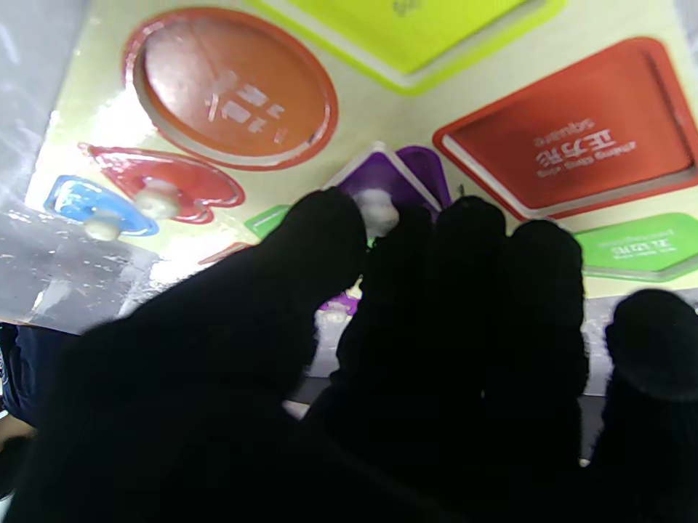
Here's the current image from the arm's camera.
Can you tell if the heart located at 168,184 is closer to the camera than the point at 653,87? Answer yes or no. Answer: No.
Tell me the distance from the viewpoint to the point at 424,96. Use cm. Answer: About 8.5 cm.
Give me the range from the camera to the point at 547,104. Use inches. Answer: About 3.1 in.
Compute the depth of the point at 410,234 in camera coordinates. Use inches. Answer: About 4.6 in.
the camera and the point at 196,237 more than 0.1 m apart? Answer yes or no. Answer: Yes.
